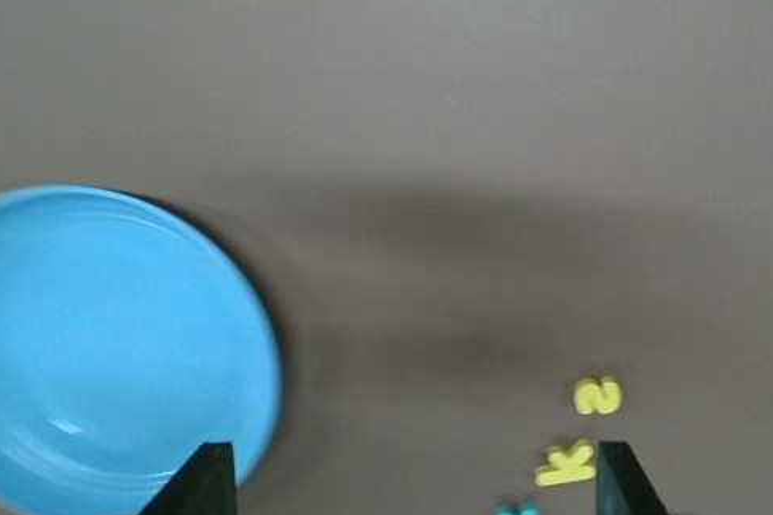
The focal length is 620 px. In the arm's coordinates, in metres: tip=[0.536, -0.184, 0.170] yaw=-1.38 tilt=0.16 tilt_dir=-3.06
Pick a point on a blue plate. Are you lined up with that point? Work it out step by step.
Blue plate: at (85, 343)
Spot straight below the gripper: (442, 256)
Error right in the picture ≈ -0.202 m
Error up in the picture ≈ -0.047 m
Picture right, in the arm's axes = (cos(yaw), sin(yaw)) = (cos(-1.38), sin(-1.38)) = (0.190, -0.982)
Picture up, in the arm's axes = (-sin(yaw), cos(yaw)) = (0.982, 0.190)
Move = error right · picture right + error up · picture up = -0.202 · (0.190, -0.982) + (-0.047) · (0.982, 0.190) = (-0.085, 0.189) m
New position = tip + move = (0.536, -0.184) + (-0.085, 0.189) = (0.451, 0.005) m
Distance to move = √((-0.085)² + 0.189²) = 0.207 m
Lined up (within 0.02 m)? 0.207 ≥ 0.02, so no
